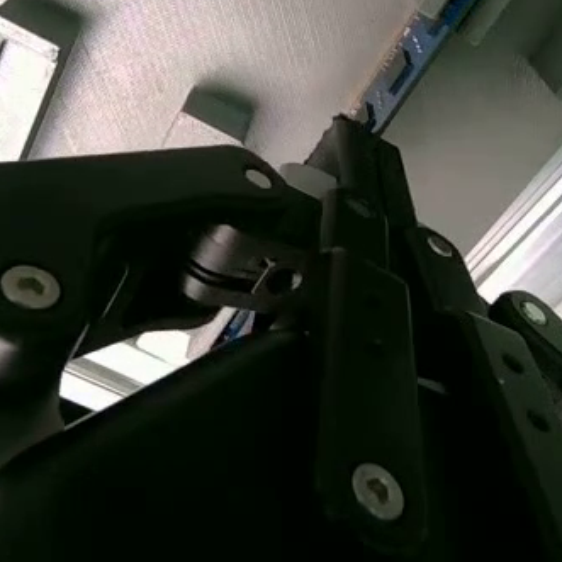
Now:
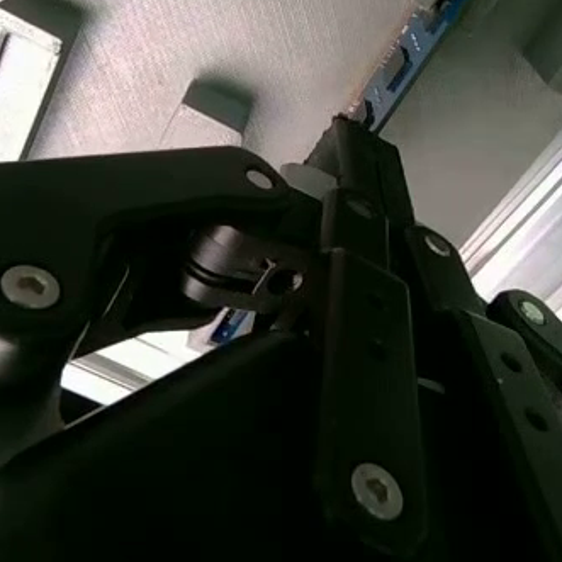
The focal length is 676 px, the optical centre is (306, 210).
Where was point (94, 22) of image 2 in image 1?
[92, 28]
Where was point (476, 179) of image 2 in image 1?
[481, 188]
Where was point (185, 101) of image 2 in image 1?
[185, 108]
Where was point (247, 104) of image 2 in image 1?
[248, 112]
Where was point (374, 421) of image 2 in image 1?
on the gripper
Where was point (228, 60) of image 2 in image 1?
[229, 66]
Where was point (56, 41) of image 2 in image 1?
[54, 48]
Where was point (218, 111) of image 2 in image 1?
[218, 119]
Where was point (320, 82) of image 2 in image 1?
[322, 89]
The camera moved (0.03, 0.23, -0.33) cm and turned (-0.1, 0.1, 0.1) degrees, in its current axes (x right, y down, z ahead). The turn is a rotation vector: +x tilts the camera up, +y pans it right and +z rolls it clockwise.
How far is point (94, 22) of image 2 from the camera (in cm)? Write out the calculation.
Same point in image 1: (92, 28)
Lens distortion: small
With the camera's turn undone = (92, 28) rotated by (0.1, -0.1, -0.1) degrees = (90, 27)
Shift in y = 27 - 22 = 5 px, too small to triangulate
Depth ≈ 16.3 cm
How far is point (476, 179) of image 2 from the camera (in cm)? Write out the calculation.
Same point in image 1: (481, 188)
Lens distortion: small
With the camera's turn undone = (481, 188) rotated by (0.1, -0.1, -0.1) degrees = (480, 187)
Shift in y = 187 - 179 = 8 px, too small to triangulate
Depth ≈ 18.5 cm
